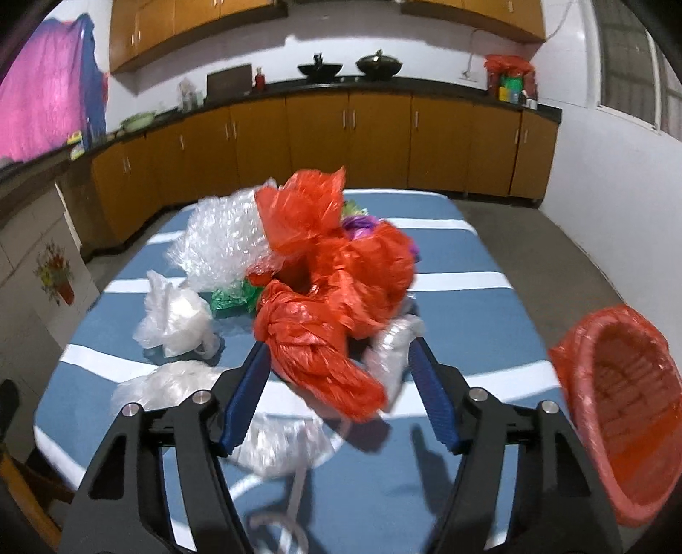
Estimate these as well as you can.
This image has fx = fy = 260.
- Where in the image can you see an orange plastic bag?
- 324,332
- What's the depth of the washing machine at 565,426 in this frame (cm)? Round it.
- I can't tell, because I don't see any washing machine.
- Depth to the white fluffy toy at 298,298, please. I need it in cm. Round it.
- I can't tell, because I don't see any white fluffy toy.
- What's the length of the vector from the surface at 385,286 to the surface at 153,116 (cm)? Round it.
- My estimate is 257 cm.
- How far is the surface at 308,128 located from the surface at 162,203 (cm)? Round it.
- It's about 127 cm.
